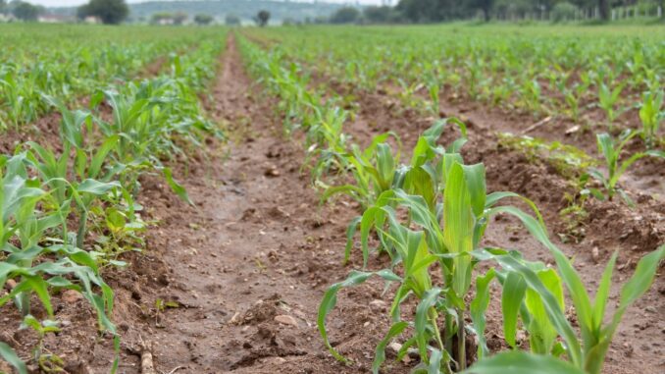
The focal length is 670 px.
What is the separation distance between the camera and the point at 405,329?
278 cm

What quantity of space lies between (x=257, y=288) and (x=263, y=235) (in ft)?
2.91

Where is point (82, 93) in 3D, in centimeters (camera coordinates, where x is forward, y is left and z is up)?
(789, 295, 110)

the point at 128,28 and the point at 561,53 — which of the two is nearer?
the point at 561,53

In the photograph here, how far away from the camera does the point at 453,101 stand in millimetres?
9805

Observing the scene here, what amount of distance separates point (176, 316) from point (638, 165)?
4.23 metres

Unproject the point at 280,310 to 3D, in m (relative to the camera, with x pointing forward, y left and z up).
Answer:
(3.07, 0.24, -0.57)

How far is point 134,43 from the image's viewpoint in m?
19.8

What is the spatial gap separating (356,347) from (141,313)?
1.02 meters

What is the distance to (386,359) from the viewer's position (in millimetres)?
2557

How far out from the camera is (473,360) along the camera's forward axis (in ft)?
8.05

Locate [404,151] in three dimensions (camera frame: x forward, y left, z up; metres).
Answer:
(6.54, -0.70, 0.35)

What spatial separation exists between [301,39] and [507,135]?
25.7 meters

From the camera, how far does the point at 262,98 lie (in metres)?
10.6

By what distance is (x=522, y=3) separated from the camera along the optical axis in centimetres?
6944

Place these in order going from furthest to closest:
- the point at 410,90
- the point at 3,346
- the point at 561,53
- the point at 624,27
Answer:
1. the point at 624,27
2. the point at 561,53
3. the point at 410,90
4. the point at 3,346

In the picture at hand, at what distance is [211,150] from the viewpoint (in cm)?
688

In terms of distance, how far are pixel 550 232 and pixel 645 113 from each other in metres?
1.92

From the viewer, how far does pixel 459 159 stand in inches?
105

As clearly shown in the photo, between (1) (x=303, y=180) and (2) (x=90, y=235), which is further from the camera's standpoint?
(1) (x=303, y=180)

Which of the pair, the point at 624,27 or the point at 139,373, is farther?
the point at 624,27

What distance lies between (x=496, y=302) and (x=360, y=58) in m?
13.2

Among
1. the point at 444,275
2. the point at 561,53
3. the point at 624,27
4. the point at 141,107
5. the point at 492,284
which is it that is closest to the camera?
the point at 444,275
